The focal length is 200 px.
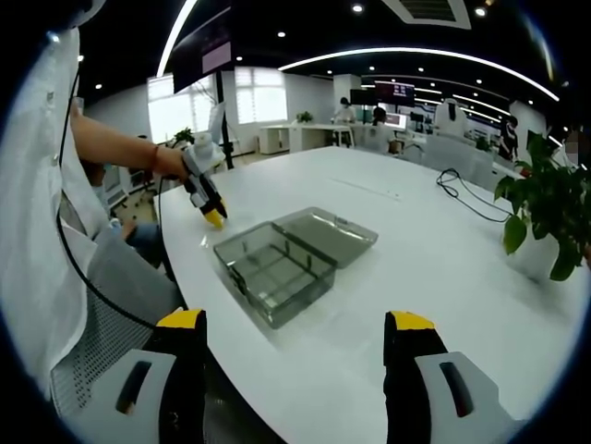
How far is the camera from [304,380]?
16.0cm

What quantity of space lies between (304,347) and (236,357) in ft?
0.26

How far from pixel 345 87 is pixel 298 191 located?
5.99 meters

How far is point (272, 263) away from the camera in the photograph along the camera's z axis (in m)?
0.32

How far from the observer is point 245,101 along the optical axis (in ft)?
14.77

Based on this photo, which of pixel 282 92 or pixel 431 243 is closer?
pixel 431 243

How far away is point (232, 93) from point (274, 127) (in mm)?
1634

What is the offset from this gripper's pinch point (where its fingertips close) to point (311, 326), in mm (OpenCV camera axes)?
(15, 62, 96)

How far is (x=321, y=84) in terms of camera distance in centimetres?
555.8

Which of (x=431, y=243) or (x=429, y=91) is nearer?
(x=431, y=243)

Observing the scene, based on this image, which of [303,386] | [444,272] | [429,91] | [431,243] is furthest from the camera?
[429,91]

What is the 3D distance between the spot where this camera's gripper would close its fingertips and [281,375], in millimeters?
108

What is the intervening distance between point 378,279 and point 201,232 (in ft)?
1.25

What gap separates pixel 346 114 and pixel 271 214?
14.090ft

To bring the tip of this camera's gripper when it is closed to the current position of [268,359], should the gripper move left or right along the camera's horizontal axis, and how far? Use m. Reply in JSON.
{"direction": "left", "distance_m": 0.035}

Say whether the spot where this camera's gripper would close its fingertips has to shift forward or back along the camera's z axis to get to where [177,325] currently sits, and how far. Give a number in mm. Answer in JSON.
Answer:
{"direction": "back", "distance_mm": 38}

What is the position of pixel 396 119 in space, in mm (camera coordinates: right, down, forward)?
(1428, -1515, 2209)

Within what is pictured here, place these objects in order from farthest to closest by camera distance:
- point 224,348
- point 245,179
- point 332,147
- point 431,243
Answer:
point 332,147 → point 245,179 → point 431,243 → point 224,348

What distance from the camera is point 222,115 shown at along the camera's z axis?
0.80 metres

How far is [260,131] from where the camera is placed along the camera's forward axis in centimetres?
473.6

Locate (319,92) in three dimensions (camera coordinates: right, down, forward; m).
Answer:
(0.839, -4.705, 5.645)

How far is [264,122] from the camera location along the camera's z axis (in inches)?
200.51

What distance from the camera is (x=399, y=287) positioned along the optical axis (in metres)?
0.26

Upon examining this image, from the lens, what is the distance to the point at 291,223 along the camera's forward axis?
14.82 inches

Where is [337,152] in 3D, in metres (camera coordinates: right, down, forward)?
(0.258, -0.463, 1.138)

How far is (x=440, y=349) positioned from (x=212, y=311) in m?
0.27

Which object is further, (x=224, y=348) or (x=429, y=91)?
(x=429, y=91)
